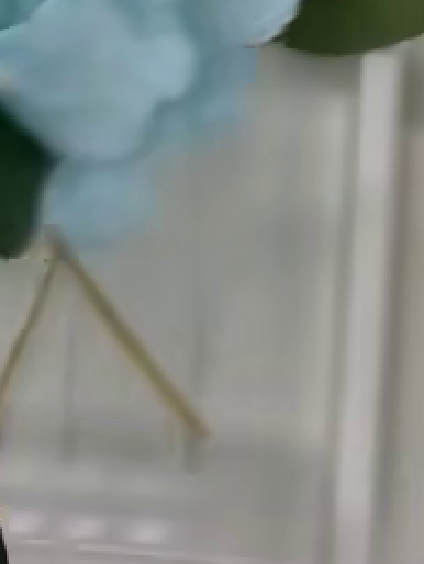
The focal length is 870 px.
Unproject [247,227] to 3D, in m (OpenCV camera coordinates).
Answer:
(0.014, -0.023, 0.353)

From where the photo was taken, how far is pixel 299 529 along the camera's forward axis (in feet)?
1.156

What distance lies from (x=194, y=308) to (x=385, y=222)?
88 millimetres

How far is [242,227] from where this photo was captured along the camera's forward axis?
0.353 m

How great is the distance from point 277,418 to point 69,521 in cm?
8.9

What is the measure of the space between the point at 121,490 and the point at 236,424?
51 millimetres

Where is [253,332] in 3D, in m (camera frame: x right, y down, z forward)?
(0.017, 0.019, 0.353)

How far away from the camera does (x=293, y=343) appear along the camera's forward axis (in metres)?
0.351

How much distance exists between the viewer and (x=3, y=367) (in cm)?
36.8

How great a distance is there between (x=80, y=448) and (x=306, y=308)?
0.342ft

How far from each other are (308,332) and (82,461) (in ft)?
0.334

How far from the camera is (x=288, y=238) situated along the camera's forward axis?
1.150ft

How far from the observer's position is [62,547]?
1.178 ft

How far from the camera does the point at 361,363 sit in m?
0.315

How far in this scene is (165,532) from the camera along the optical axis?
1.175ft

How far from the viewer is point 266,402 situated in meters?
0.353

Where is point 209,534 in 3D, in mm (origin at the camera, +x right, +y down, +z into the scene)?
(0, 95, 355)

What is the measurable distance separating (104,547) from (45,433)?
4.9 centimetres
